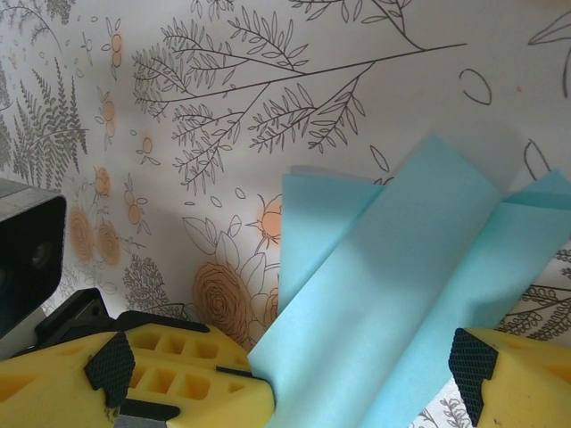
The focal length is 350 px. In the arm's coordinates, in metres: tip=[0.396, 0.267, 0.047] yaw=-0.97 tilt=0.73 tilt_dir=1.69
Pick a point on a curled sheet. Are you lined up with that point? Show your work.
Curled sheet: at (330, 356)
Going straight down, the gripper lands at: (341, 314)
Error right in the picture ≈ -0.004 m
Error up in the picture ≈ -0.014 m
Picture right, in the arm's axes = (cos(yaw), sin(yaw)) = (cos(-0.97), sin(-0.97)) = (0.565, -0.825)
Picture up, in the arm's axes = (-sin(yaw), cos(yaw)) = (0.825, 0.565)
Move = error right × picture right + error up × picture up = -0.004 × (0.565, -0.825) + (-0.014) × (0.825, 0.565) = (-0.014, -0.005) m
Goal = tip + move = (0.396, 0.267) + (-0.014, -0.005) = (0.382, 0.262) m
Length of the move = √((-0.014)² + (-0.005)²) = 0.015 m
Lined up (within 0.02 m)? 0.015 < 0.02, so yes
